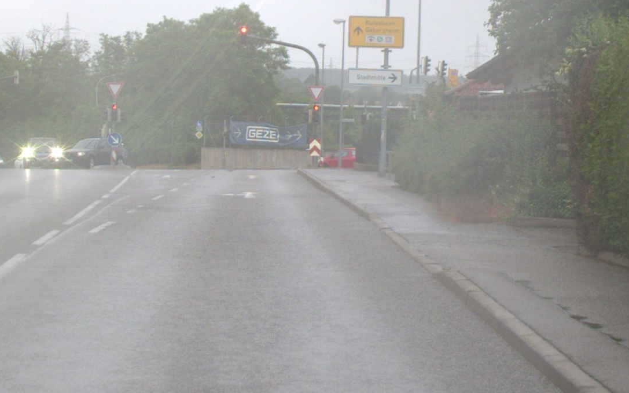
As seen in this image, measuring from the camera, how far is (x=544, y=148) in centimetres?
2805

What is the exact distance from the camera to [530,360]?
1211 cm

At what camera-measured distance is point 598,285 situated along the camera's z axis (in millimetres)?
16126

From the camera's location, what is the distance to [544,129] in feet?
96.0

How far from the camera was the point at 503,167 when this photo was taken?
28224 mm

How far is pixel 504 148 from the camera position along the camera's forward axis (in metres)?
28.5

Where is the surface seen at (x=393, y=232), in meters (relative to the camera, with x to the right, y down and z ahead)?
(0.99, 0.45, 24.86)

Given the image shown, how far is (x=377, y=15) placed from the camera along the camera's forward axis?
56585 mm

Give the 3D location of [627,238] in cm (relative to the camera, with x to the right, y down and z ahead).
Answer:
(291, 39, 1856)

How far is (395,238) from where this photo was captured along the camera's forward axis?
23.6 m

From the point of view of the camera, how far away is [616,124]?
1833 centimetres

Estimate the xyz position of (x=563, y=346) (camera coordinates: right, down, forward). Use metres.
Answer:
(1.50, 0.90, 12.04)
